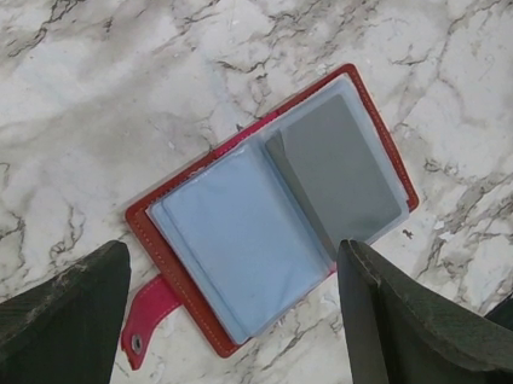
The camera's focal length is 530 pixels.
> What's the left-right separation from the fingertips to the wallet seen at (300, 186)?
1.2 inches right
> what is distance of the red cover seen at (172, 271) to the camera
around 11.0 inches
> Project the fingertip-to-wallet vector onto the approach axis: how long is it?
around 4.3 inches
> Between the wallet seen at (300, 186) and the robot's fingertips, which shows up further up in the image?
the wallet seen at (300, 186)
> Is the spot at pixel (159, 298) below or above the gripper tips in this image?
below
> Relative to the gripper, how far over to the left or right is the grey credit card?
1.7 inches right
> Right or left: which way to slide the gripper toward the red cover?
left
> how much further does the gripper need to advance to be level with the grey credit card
around 4.8 inches
